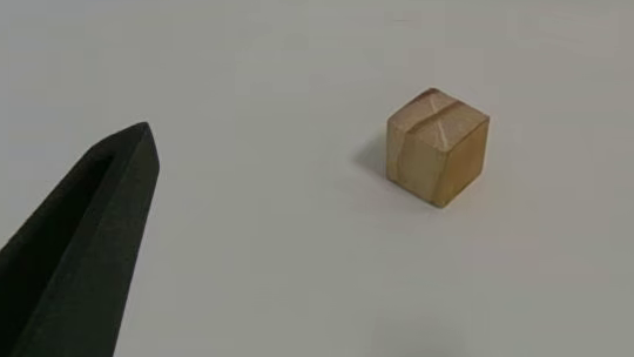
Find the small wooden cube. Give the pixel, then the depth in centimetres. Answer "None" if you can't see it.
<436, 147>, 23.6 centimetres
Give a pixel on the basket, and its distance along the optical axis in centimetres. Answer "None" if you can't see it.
None
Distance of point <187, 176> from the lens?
Around 26.9 centimetres.
